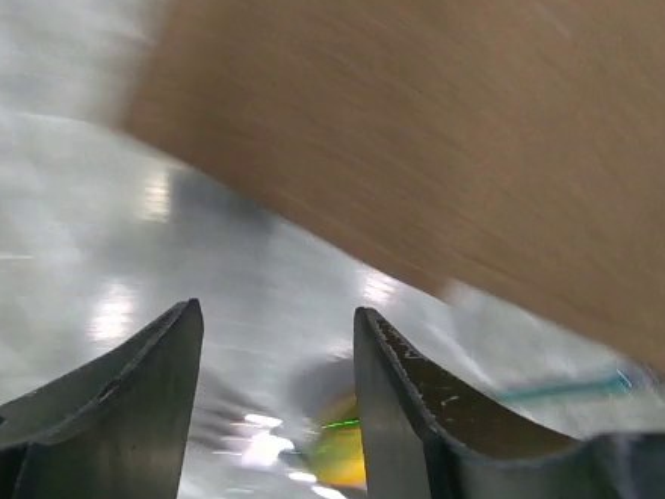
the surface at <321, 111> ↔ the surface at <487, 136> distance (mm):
64
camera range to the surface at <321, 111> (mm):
213
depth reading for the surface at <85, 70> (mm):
198
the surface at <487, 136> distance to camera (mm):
225
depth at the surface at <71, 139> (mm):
201
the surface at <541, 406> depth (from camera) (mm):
250
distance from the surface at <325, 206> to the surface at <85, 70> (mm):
96
